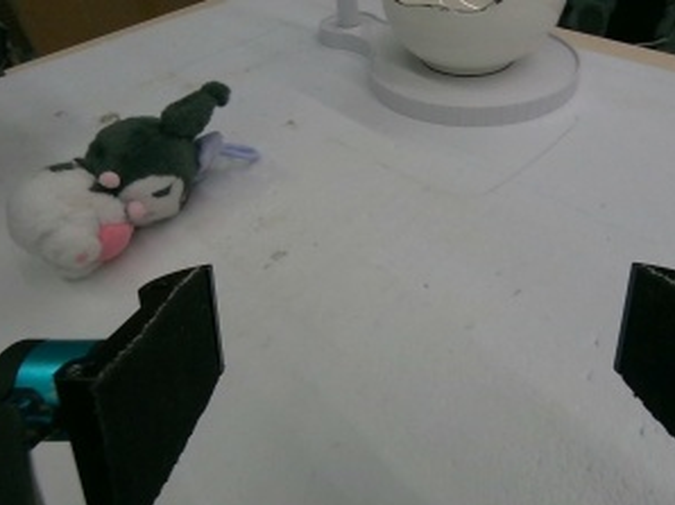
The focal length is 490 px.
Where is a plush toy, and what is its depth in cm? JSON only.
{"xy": [100, 195], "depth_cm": 25.1}
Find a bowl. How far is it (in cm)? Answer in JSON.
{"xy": [467, 37], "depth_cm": 33.4}
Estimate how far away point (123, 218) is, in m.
0.258
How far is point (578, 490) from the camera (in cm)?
17.0
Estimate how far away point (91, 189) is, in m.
0.249
